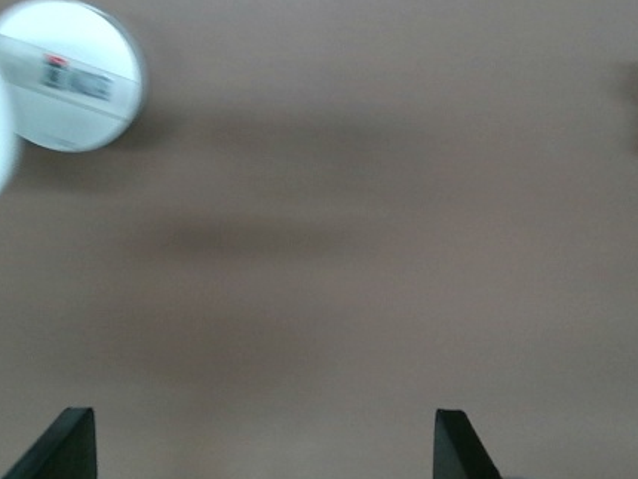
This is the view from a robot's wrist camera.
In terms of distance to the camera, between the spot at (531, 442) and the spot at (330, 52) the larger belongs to the spot at (531, 442).
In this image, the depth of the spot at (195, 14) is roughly 45.9 cm.
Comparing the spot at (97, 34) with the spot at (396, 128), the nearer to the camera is the spot at (97, 34).
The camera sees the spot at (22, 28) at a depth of 42.5 cm.
